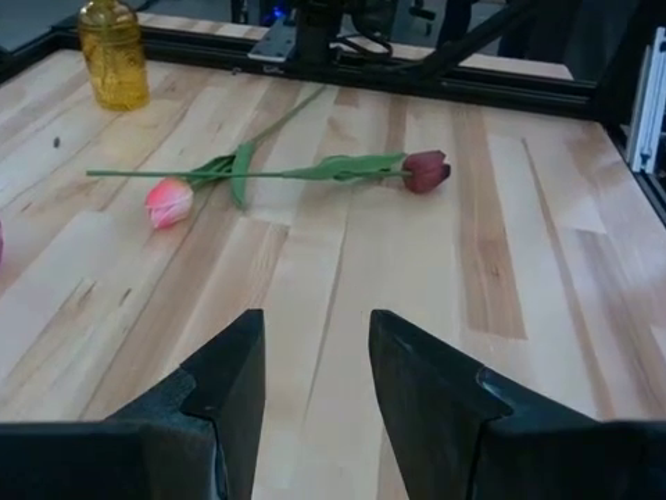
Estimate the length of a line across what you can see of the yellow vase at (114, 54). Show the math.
True size: about 6.2 cm
Edges: (84, 59), (142, 50)
Size in the image = sqrt((142 - 84)^2 + (59 - 50)^2) = 59 px
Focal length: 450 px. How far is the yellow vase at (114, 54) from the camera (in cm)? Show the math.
Distance = focal length * true size / size in the image = 450 * 6.2 / 59 = 47.3 cm
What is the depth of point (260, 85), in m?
0.57
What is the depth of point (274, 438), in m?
0.24
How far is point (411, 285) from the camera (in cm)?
33.0
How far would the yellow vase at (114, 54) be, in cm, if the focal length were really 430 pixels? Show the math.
Distance = focal length * true size / size in the image = 430 * 6.2 / 59 = 45.2 cm
